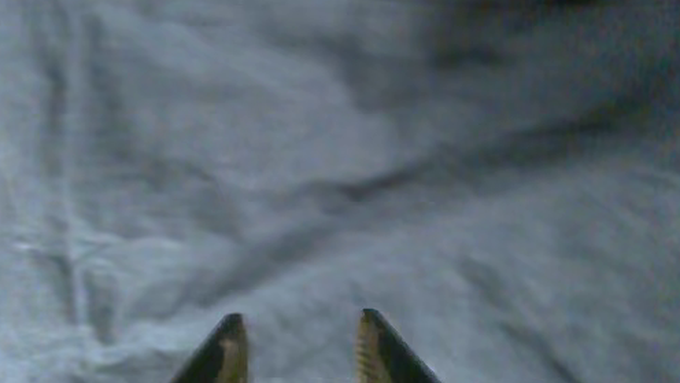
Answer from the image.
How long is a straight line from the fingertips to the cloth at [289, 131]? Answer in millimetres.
93
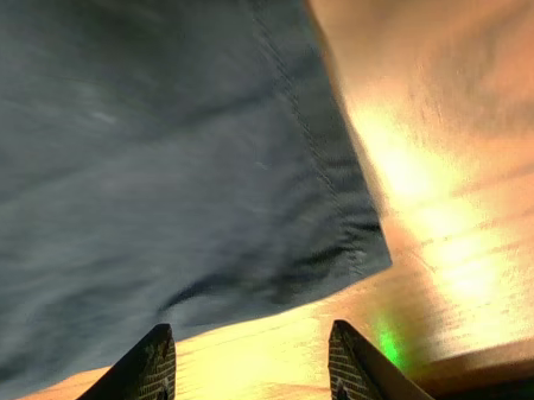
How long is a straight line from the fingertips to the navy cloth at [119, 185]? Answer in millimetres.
74
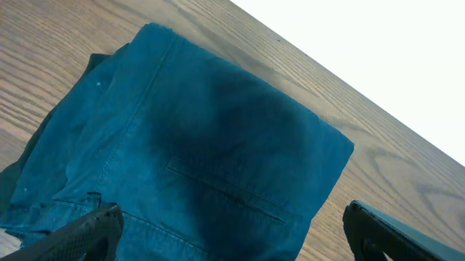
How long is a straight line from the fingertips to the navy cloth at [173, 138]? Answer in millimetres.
154
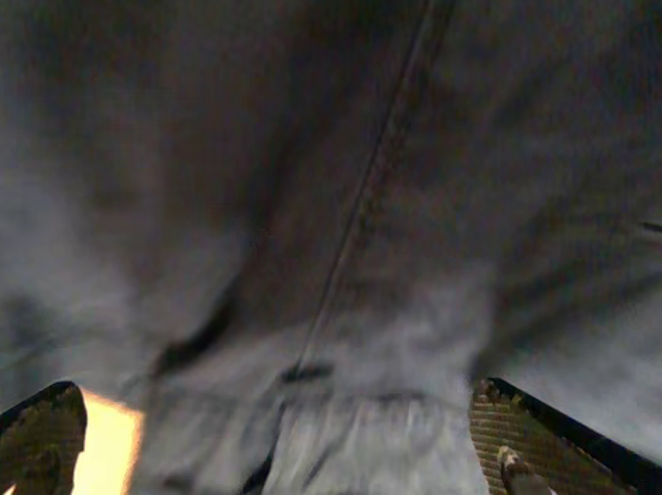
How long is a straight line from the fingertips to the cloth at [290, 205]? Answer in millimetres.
44
